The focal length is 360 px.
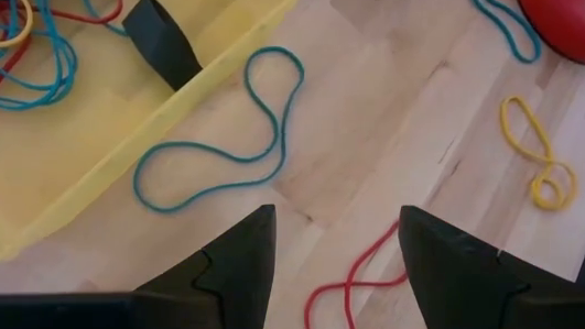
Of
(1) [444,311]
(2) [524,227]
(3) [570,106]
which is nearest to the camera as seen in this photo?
(1) [444,311]

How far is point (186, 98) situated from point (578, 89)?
0.323 m

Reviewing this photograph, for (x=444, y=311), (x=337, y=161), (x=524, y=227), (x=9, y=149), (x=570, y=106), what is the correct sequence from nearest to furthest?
(x=444, y=311) → (x=9, y=149) → (x=337, y=161) → (x=524, y=227) → (x=570, y=106)

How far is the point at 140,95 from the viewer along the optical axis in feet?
0.636

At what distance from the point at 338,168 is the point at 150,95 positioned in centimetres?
11.6

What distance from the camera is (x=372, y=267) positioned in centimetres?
21.7

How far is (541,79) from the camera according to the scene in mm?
281

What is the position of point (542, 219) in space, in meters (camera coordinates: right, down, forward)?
(0.188, 0.041, 0.259)

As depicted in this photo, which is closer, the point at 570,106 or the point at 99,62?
the point at 99,62

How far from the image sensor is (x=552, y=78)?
28.4cm

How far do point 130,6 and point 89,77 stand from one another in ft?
0.152

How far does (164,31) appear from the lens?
179 millimetres

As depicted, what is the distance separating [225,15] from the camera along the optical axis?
214 millimetres

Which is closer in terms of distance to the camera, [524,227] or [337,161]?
[337,161]

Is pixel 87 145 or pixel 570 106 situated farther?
pixel 570 106

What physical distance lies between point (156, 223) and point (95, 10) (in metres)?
0.119

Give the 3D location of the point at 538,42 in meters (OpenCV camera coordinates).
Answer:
(0.205, -0.102, 0.285)

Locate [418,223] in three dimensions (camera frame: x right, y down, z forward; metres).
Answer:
(0.032, 0.015, 0.090)

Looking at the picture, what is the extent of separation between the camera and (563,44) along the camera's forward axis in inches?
11.09

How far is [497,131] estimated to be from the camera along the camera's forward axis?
0.854 feet

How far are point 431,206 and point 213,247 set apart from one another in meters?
0.193

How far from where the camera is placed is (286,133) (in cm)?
21.5

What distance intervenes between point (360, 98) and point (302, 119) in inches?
1.73
